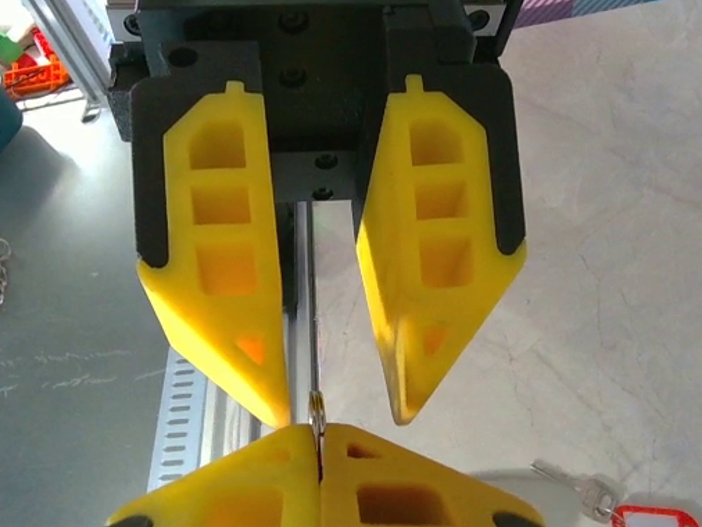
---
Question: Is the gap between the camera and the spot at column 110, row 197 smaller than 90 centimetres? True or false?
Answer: true

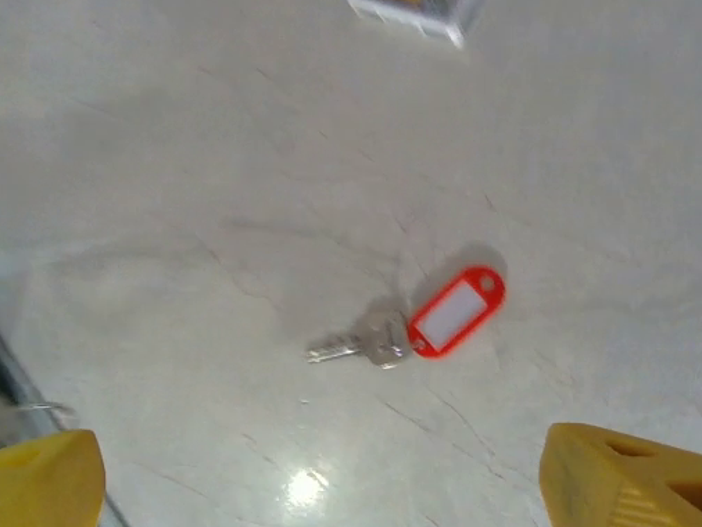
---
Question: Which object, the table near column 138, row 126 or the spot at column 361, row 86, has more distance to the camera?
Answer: table near column 138, row 126

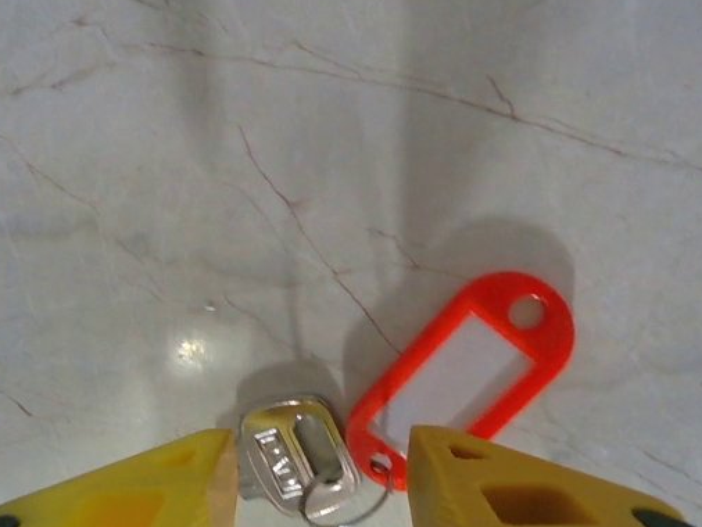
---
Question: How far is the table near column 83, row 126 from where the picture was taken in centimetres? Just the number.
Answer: 9.6

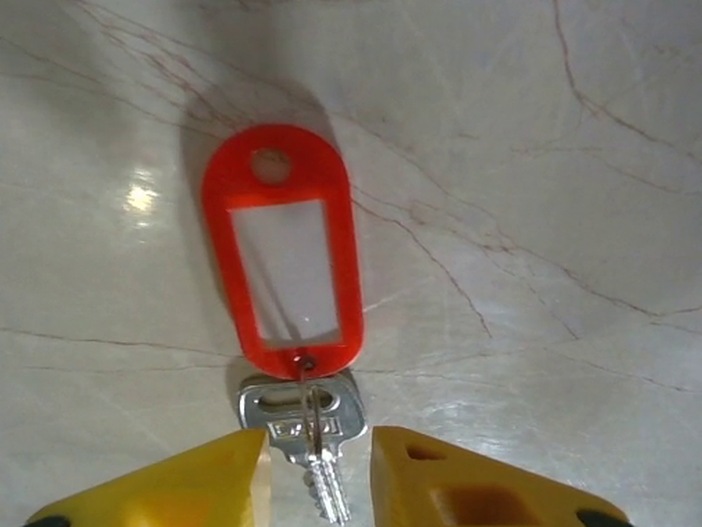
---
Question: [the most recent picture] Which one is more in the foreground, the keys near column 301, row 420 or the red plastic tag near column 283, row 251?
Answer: red plastic tag

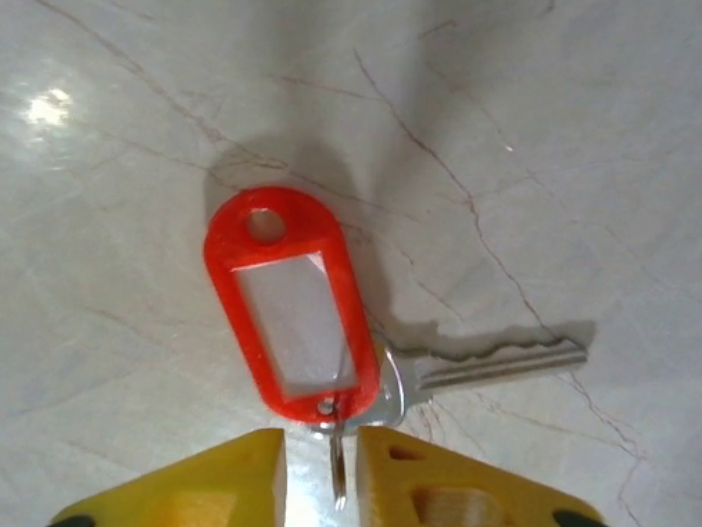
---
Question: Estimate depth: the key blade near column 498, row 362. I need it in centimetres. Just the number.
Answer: 10.2

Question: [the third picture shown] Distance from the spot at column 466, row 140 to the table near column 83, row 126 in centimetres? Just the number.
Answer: 6.8

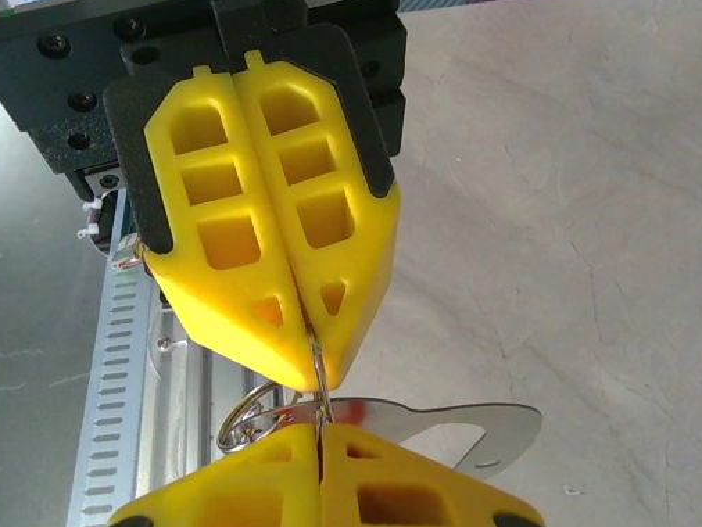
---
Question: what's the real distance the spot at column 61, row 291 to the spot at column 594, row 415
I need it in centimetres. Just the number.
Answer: 39.2

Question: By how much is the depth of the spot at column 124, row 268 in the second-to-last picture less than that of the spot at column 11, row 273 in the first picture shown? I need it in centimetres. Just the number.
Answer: 47.9

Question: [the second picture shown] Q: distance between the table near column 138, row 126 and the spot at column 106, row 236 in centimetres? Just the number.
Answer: 7.1

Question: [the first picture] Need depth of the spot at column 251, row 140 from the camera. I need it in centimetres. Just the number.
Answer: 10.5

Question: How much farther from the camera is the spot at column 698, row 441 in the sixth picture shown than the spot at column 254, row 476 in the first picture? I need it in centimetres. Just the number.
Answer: 27.0

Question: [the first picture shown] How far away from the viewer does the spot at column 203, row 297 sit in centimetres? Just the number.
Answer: 9.7

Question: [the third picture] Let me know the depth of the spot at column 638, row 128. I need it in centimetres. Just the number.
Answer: 8.7

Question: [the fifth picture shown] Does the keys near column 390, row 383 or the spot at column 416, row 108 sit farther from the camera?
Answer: keys near column 390, row 383

